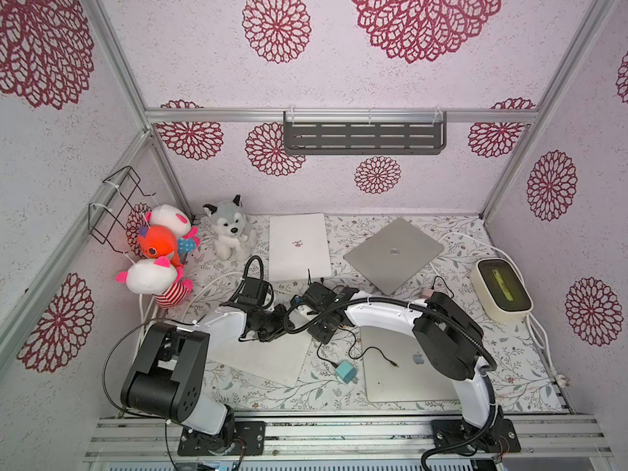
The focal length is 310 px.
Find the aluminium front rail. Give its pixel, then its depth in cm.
(290, 438), 76.9 cm
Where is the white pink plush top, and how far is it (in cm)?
(170, 216), 95.2 cm
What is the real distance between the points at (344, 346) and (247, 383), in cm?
28.2
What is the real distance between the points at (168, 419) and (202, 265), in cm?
70.1
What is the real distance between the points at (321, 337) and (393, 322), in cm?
29.3
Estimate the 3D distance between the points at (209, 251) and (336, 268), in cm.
46.3
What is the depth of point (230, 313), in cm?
64.3
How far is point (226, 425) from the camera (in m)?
0.664
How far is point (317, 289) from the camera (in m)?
0.753
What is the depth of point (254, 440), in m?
0.747
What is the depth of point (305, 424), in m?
0.785
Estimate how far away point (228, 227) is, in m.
0.973
